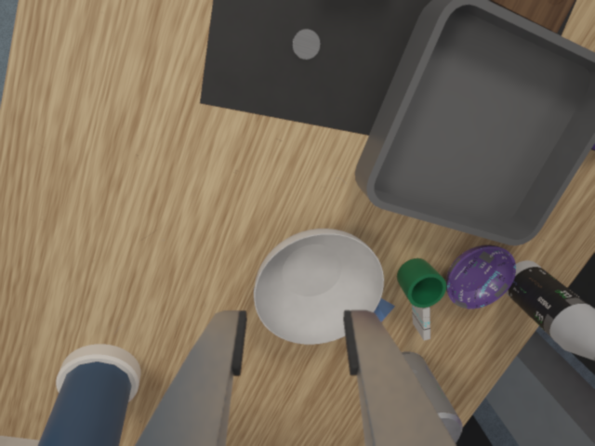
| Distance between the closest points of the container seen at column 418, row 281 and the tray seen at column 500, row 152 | 58 millimetres |
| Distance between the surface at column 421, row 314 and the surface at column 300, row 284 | 154 millimetres |
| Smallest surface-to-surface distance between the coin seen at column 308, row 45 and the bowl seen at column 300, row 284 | 166 millimetres |
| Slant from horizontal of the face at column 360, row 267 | 38° |
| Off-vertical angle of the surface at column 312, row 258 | 90° |
